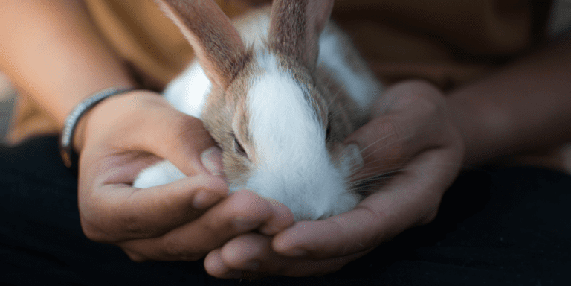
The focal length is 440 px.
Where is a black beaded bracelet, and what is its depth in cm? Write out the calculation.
Pixel: (76, 119)
Opposite edges: (60, 153), (111, 87)
Size in the image = sqrt((111 - 60)^2 + (153 - 87)^2) = 83 px
Real size: about 5.3 cm
Distance from the camera = focal length * real size / size in the image = 440 * 5.3 / 83 = 28.1 cm
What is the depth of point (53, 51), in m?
0.319
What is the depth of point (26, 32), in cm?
32.1
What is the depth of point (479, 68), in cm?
35.4
